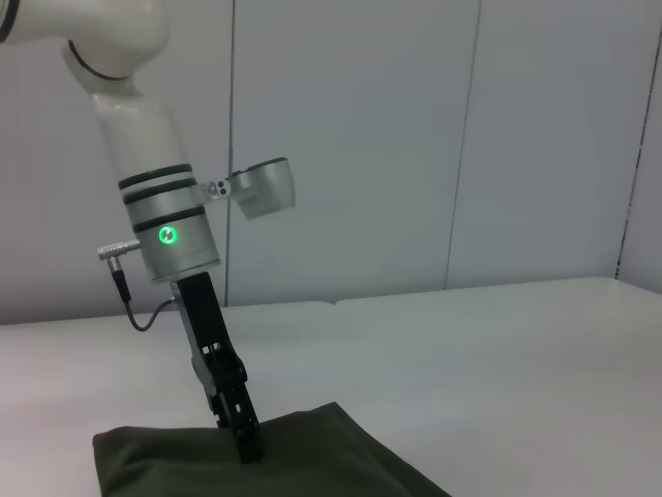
Query: Depth of pixel (233, 467) from the viewer?
Result: 0.490m.
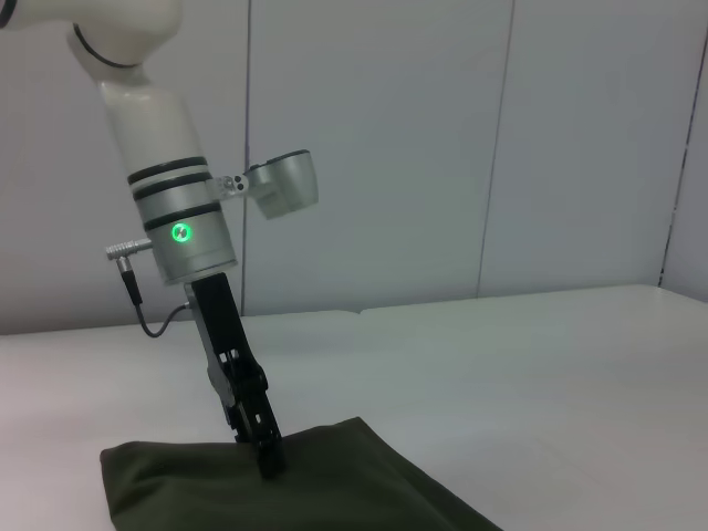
Query: Depth of pixel (593, 107) from the viewer?
Result: 1.071m.
